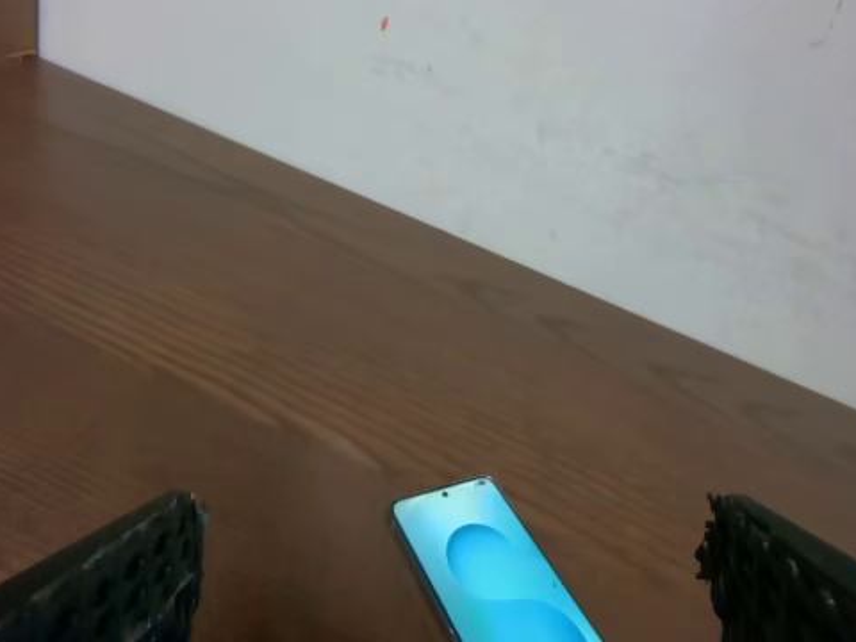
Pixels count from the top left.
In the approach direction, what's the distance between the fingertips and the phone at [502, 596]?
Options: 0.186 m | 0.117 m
0.117 m
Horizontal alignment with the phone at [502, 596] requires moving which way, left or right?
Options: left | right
right
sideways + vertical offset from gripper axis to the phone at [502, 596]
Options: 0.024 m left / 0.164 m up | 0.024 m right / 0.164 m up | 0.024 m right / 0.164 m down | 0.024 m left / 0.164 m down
0.024 m right / 0.164 m down
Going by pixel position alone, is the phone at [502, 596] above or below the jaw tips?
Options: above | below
below
